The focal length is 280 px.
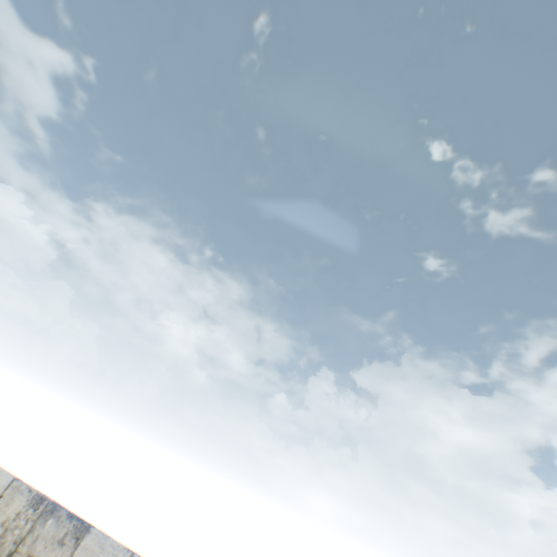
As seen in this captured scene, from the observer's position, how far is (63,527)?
243 inches

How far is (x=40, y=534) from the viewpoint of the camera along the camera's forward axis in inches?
241

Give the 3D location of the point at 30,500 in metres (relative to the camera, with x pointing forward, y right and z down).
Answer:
(6.55, -5.84, 5.23)

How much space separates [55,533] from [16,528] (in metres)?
0.97

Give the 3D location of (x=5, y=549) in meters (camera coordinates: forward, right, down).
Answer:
(6.01, -5.89, 5.85)

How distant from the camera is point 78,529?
20.2 feet

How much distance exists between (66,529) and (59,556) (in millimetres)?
428

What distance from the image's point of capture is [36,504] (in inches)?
256

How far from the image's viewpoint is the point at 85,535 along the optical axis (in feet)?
19.9

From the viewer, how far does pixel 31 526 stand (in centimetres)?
623

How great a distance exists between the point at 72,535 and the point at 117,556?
117 centimetres

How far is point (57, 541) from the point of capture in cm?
604

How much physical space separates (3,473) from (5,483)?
263mm

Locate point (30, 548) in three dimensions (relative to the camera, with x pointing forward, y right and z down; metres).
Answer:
(6.00, -5.35, 5.82)

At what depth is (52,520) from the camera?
247 inches

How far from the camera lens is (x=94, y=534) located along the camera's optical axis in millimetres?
6070
